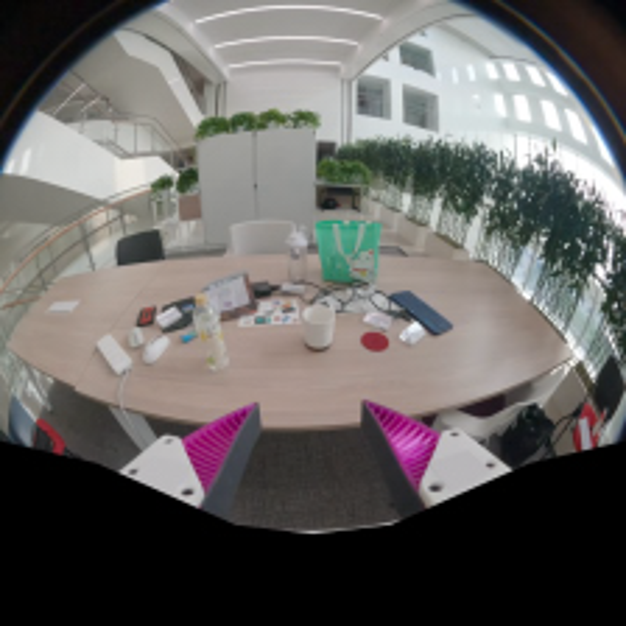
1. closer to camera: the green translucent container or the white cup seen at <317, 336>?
white cup
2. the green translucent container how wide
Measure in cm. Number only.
23.3
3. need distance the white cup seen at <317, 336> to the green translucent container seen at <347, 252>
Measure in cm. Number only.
45.0
